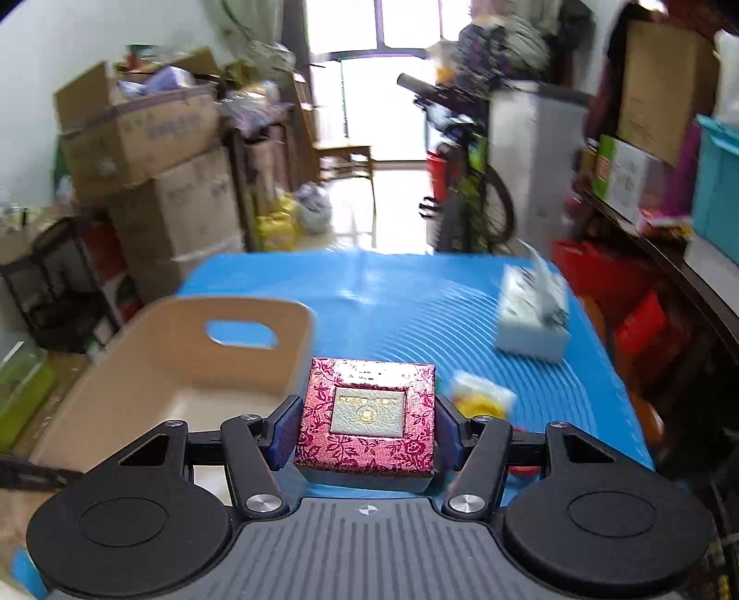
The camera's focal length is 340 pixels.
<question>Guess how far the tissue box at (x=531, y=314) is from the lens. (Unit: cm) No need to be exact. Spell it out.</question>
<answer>thirty-eight centimetres</answer>
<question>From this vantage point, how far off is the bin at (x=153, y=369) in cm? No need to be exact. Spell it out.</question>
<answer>thirty-two centimetres</answer>
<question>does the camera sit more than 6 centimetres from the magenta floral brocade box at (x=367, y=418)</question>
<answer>yes</answer>
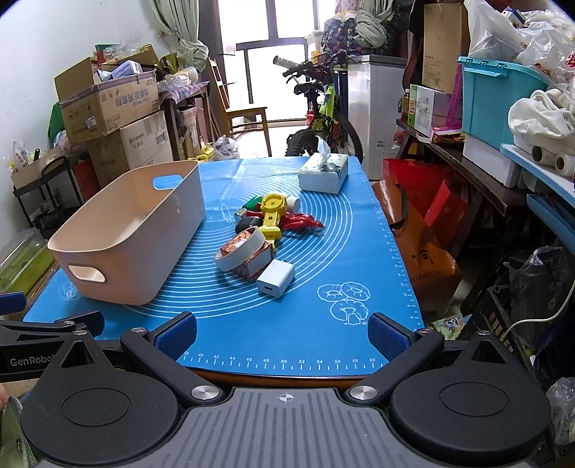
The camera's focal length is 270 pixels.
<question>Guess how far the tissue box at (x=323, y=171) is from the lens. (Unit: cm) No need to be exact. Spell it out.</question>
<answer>fifty-six centimetres</answer>
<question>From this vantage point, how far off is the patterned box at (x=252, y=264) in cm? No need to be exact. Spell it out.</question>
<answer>thirty-seven centimetres</answer>
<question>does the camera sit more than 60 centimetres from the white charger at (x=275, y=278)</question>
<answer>no</answer>
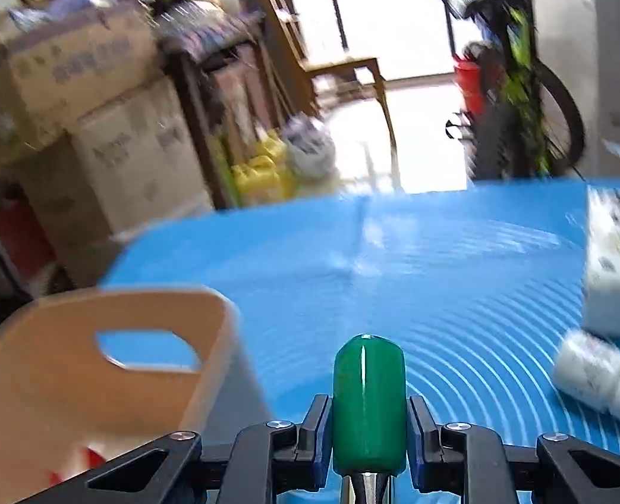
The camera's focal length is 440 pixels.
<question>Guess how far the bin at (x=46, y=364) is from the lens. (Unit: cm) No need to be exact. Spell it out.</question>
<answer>twenty-seven centimetres</answer>
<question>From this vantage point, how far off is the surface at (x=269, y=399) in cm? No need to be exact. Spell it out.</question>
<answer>thirty centimetres</answer>
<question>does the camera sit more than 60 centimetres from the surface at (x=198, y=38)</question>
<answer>yes</answer>
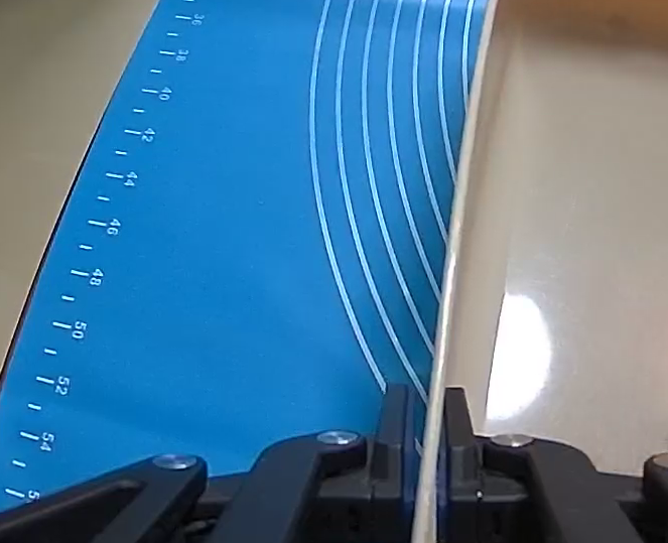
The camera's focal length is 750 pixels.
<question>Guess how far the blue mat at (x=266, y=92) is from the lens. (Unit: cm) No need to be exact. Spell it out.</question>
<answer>twenty-nine centimetres</answer>
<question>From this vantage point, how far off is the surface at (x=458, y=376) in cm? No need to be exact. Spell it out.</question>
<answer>twenty-three centimetres</answer>
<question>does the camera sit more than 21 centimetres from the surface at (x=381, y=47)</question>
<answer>yes</answer>
